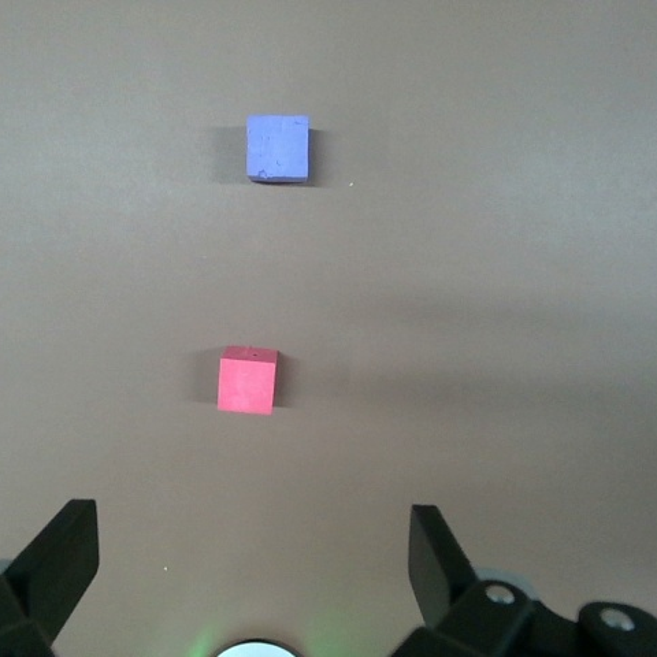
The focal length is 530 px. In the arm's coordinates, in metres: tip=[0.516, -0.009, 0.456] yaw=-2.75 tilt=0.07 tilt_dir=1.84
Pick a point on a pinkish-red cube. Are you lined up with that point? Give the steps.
Pinkish-red cube: at (248, 368)
Spot straight below the gripper: (282, 326)
Offset right in the image ≈ -0.037 m
Offset up in the image ≈ -0.038 m
Image right, in the arm's axes = (cos(yaw), sin(yaw)) = (cos(-2.75), sin(-2.75)) = (-0.924, -0.382)
Image up, in the arm's axes = (-sin(yaw), cos(yaw)) = (0.382, -0.924)
Move = offset right * image right + offset up * image up = -0.037 * (-0.924, -0.382) + (-0.038) * (0.382, -0.924) = (0.020, 0.049) m
New position = tip + move = (0.516, -0.009) + (0.020, 0.049) = (0.536, 0.040) m
Length of the move = sqrt(0.020^2 + 0.049^2) = 0.053 m
Lined up (within 0.02 m)? 0.053 >= 0.02, so no
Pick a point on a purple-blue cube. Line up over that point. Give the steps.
Purple-blue cube: at (275, 137)
Spot straight below the gripper: (282, 326)
Offset right in the image ≈ 0.000 m
Offset up in the image ≈ 0.198 m
Image right, in the arm's axes = (cos(yaw), sin(yaw)) = (cos(-2.75), sin(-2.75)) = (-0.924, -0.382)
Image up, in the arm's axes = (-sin(yaw), cos(yaw)) = (0.382, -0.924)
Move = offset right * image right + offset up * image up = 0.000 * (-0.924, -0.382) + 0.198 * (0.382, -0.924) = (0.076, -0.183) m
New position = tip + move = (0.516, -0.009) + (0.076, -0.183) = (0.592, -0.192) m
Length of the move = sqrt(0.076^2 + (-0.183)^2) = 0.198 m
Lined up before the move (within 0.02 m)? 0.198 >= 0.02, so no
